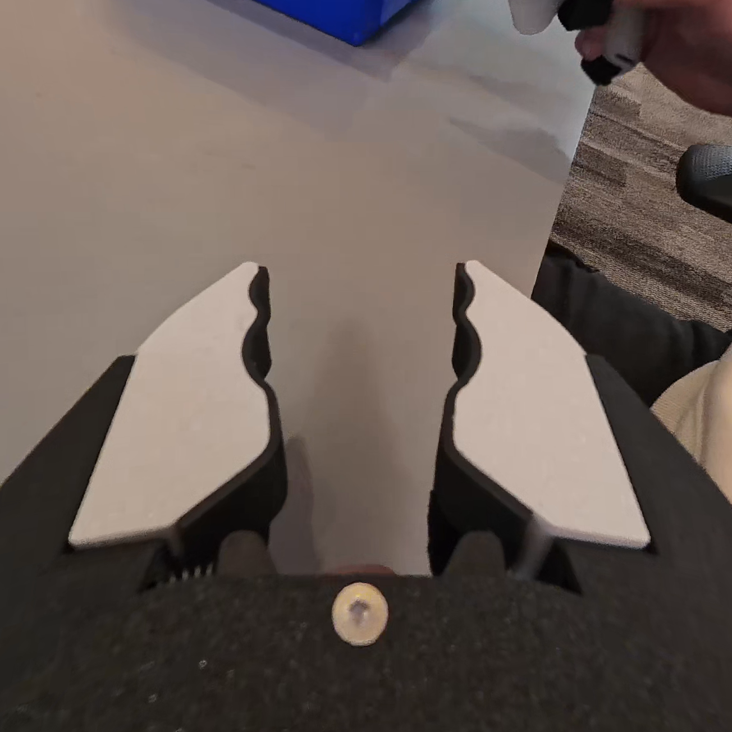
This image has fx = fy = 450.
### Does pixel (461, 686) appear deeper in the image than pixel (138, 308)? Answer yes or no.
No

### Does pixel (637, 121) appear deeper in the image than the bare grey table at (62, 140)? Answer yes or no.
Yes

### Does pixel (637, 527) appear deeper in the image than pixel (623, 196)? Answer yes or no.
No

